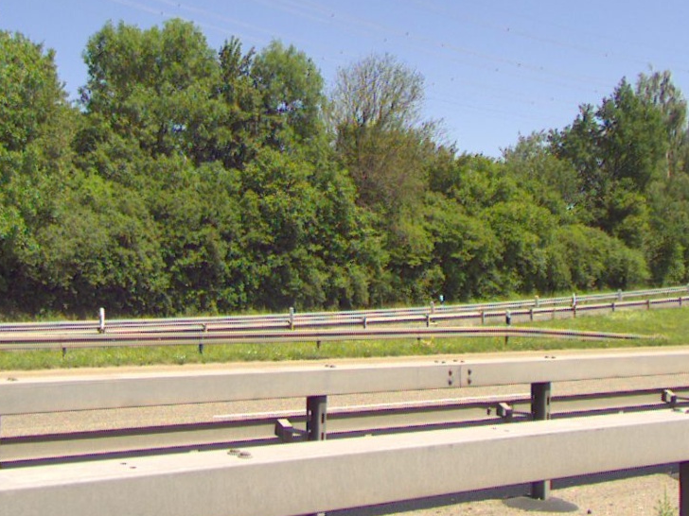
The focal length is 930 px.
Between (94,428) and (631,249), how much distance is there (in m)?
70.1

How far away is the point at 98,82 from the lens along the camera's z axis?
154 ft

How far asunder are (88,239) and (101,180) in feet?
13.5

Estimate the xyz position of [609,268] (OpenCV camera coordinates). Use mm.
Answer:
(19347, 804, 74745)

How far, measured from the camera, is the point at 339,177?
50.6 meters

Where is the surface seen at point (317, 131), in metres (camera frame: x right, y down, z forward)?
(-1.55, -6.57, 51.10)

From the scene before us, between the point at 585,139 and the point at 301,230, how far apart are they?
4238 centimetres

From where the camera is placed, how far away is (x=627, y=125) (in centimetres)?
7828

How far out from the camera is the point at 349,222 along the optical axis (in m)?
51.9

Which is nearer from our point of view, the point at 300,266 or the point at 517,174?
the point at 300,266

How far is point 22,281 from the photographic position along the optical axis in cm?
3712

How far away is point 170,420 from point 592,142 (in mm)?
73450

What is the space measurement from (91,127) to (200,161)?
20.7ft

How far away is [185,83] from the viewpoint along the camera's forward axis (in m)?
46.5

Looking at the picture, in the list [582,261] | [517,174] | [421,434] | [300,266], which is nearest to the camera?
[421,434]

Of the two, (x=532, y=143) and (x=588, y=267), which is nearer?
(x=588, y=267)

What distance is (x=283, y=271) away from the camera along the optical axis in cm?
4820

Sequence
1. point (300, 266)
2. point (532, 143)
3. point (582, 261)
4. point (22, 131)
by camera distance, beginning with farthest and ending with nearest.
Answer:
point (532, 143), point (582, 261), point (300, 266), point (22, 131)

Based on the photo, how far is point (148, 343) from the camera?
27.5m

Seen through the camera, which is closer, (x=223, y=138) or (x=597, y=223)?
(x=223, y=138)

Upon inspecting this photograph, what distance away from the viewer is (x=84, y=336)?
2228 cm

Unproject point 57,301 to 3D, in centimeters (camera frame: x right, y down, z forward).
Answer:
(-1223, 178, 3844)

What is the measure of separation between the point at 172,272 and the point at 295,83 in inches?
525
